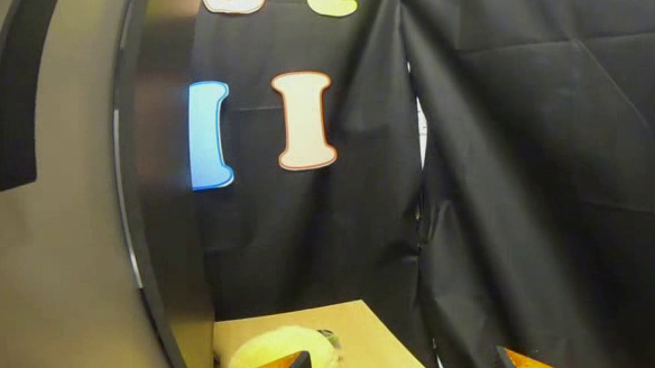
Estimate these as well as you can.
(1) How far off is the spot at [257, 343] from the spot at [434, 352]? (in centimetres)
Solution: 73.1
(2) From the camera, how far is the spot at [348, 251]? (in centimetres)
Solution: 105.7
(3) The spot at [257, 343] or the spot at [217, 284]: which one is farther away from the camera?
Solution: spot at [217, 284]
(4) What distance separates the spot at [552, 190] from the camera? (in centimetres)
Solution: 64.5
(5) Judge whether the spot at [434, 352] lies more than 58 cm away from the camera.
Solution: yes
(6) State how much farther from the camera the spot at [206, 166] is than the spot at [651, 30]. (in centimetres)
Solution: 44.6
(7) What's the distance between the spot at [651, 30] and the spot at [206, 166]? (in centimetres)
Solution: 98.4
